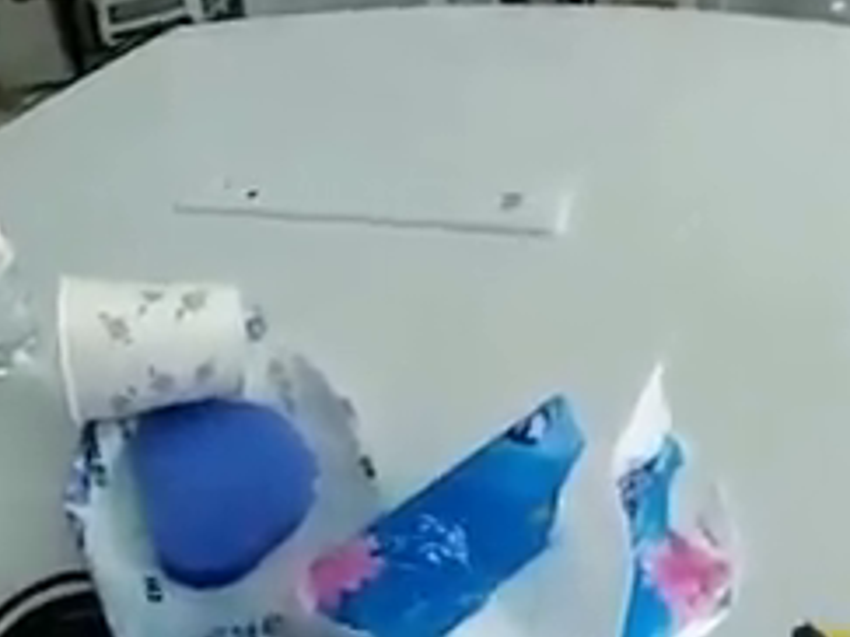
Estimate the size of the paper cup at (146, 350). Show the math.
True size ≈ 8.6 cm
Opposite edges: (61, 350), (246, 350)
Size in the image = 246 − 61 = 185 px
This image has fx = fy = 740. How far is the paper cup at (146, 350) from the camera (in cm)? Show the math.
Distance = focal length × true size ÷ size in the image = 740 × 8.6 ÷ 185 = 34.4 cm
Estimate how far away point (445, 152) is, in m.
0.592
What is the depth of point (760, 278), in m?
0.390
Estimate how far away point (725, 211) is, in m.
0.453
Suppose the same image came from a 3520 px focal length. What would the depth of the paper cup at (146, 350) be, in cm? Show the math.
Distance = focal length × true size ÷ size in the image = 3520 × 8.6 ÷ 185 = 163.6 cm
